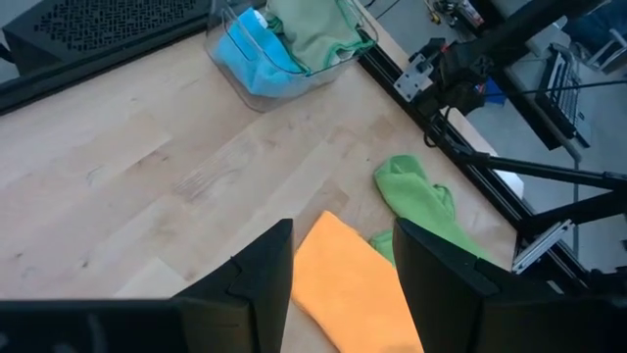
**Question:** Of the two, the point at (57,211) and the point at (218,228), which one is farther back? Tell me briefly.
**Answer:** The point at (218,228), it's more distant.

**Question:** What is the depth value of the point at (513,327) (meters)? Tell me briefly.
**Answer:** 0.051 m, roughly.

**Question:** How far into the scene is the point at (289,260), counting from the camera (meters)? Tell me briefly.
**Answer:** Around 0.092 m.

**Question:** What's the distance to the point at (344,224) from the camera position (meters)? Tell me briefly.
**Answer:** The camera is 0.463 m from the point at (344,224).

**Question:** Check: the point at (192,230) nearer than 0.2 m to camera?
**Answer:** No.

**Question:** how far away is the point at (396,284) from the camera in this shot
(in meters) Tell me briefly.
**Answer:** Looks like 0.463 m.

